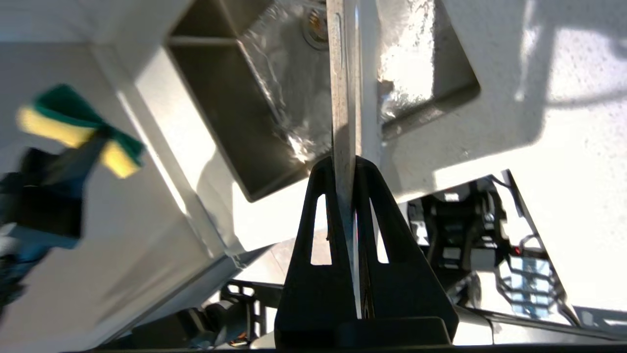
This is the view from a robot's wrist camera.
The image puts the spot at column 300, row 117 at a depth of 33.7 inches.
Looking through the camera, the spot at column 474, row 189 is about 45.2 inches away.
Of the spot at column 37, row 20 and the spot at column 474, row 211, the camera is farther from the spot at column 474, row 211.
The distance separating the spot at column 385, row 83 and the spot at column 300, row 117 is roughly 10.2 inches.
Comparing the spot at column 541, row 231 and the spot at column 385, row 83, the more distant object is the spot at column 385, row 83.
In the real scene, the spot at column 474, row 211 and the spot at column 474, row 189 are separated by 3.2 inches, point to point.
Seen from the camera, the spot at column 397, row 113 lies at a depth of 27.4 inches.
